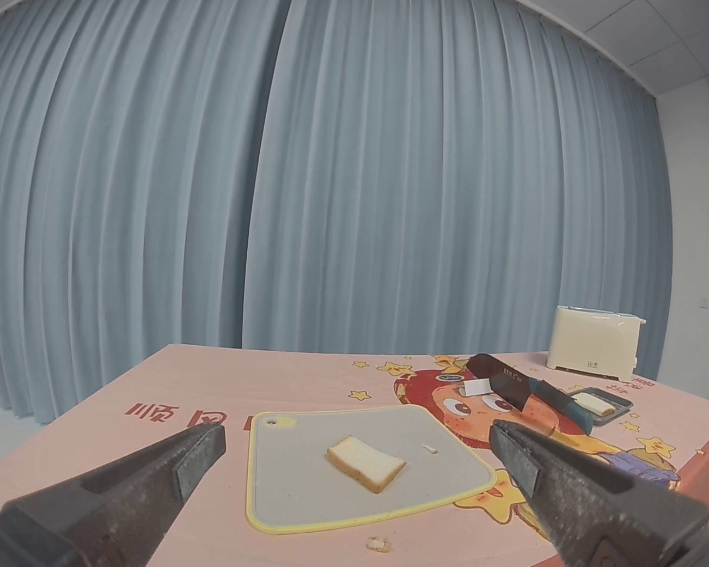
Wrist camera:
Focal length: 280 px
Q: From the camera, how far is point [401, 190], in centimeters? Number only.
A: 117.1
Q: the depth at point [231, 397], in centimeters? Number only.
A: 39.5
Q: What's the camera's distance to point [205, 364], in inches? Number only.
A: 20.1
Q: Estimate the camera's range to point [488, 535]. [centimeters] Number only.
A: 17.4
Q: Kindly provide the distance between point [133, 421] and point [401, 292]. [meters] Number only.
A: 1.046
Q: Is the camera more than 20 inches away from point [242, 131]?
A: Yes
